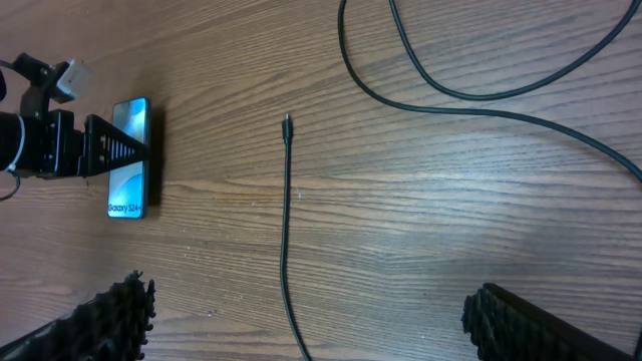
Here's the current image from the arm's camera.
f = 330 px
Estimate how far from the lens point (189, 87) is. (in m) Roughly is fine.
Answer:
0.43 meters
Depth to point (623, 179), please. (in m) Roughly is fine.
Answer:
0.23 meters
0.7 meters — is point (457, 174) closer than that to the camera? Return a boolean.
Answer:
true
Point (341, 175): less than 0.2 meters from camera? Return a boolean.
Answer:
false
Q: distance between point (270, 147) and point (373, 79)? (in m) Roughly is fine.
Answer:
0.13 meters
